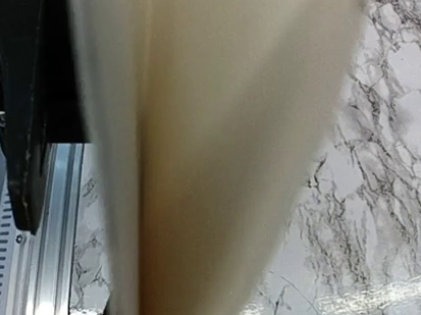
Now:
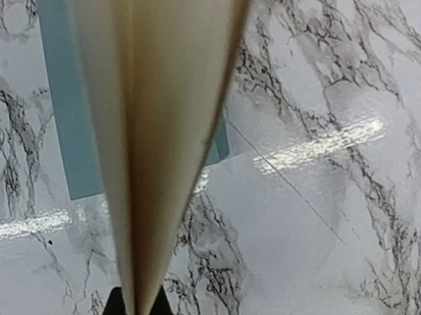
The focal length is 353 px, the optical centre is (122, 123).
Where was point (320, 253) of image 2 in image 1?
out of view
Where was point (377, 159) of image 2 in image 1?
out of view
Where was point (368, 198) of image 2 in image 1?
out of view
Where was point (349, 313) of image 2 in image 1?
out of view
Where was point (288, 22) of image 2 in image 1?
[406, 262]
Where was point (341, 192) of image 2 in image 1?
out of view
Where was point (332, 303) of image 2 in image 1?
out of view
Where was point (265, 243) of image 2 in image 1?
out of view
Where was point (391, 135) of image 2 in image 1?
out of view
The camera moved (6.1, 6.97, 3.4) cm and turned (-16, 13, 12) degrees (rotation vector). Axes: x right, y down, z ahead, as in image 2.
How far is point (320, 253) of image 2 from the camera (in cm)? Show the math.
In image 1: out of view, so can't triangulate
Depth by eye ≈ 18.6 cm
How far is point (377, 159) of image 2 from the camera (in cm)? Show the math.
In image 1: out of view, so can't triangulate
Depth by eye ≈ 18.2 cm
